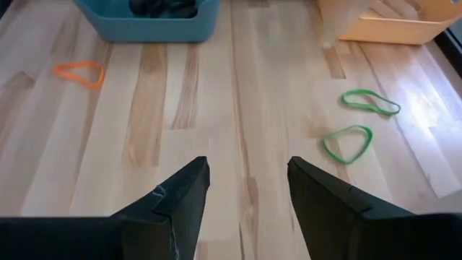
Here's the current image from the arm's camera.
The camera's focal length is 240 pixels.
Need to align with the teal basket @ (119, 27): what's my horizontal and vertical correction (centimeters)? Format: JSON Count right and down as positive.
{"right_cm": -16.7, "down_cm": -7.2}
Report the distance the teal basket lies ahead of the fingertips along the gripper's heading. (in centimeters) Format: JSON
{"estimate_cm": 26.0}
